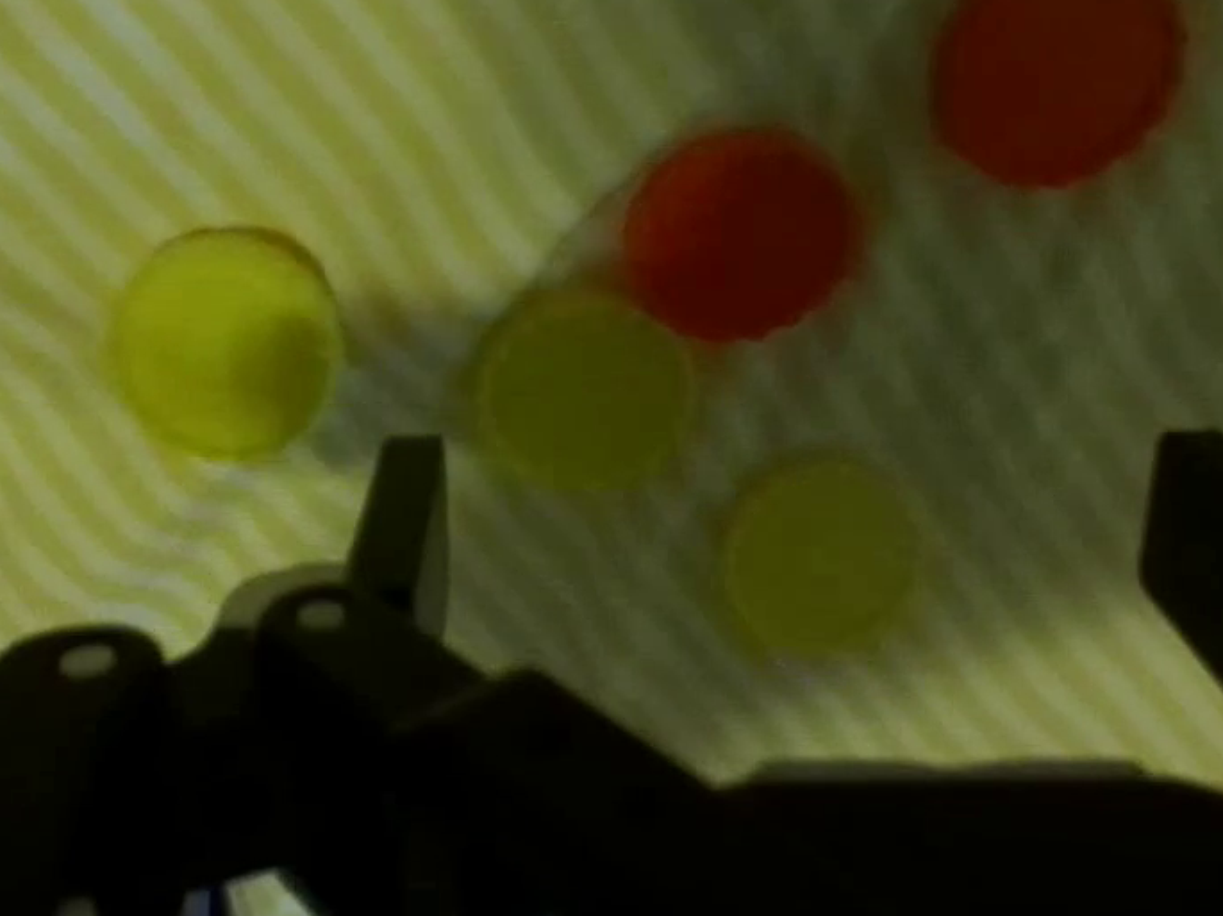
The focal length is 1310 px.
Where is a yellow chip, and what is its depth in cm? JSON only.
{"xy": [224, 327], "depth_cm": 18.1}
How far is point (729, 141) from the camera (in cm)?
17.2
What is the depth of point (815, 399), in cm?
19.1
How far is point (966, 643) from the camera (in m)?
0.207
